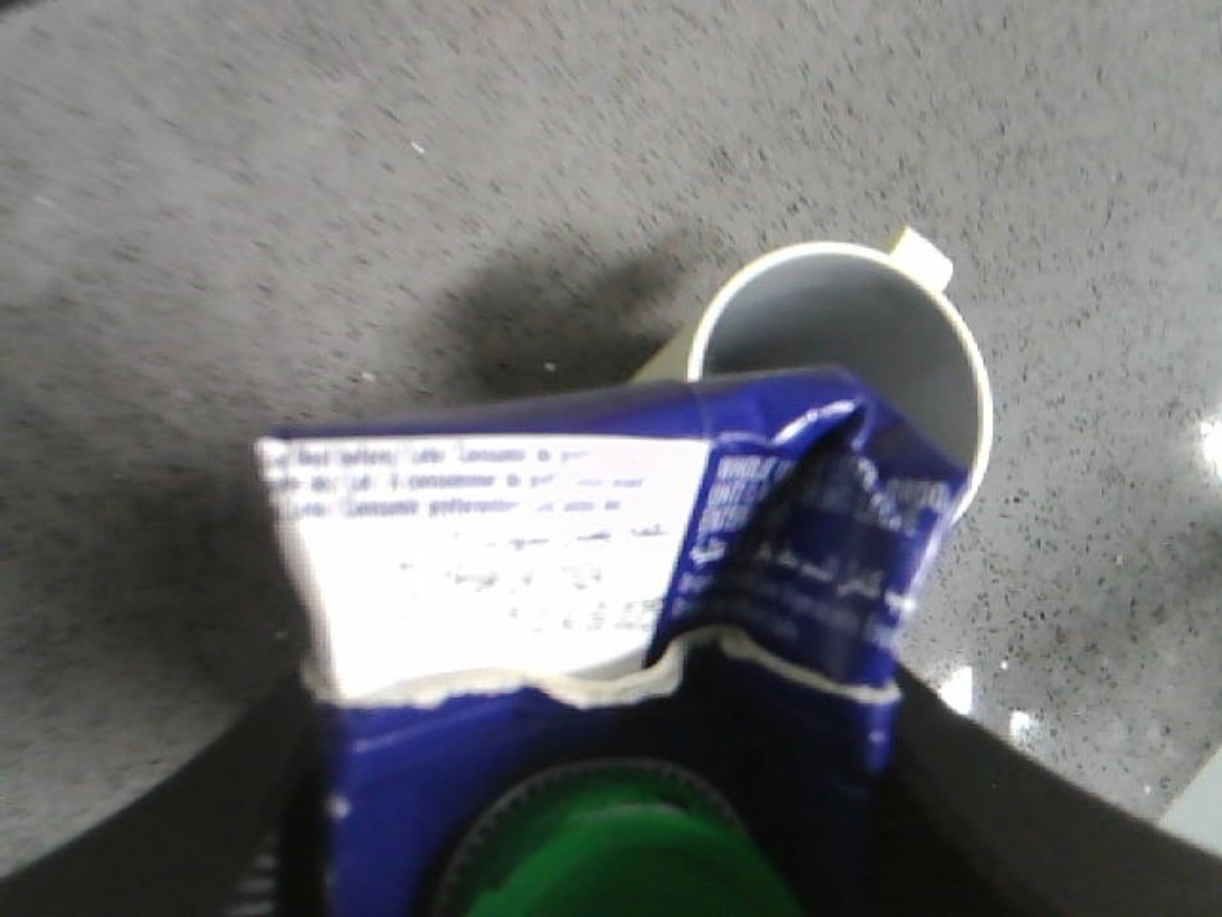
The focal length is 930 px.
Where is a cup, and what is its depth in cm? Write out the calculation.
Position in the image: (863, 310)
Edges: (726, 284), (991, 397)
Apparent span = sqrt((991 - 726)**2 + (397 - 284)**2) = 288 px
Physical span ~ 7.3 cm
Depth = focal length * physical span / apparent span = 930 * 7.3 / 288 = 23.6 cm
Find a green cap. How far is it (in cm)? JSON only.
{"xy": [596, 839], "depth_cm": 7.8}
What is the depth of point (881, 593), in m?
0.076
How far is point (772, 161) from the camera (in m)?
0.360
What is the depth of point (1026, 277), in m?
0.368
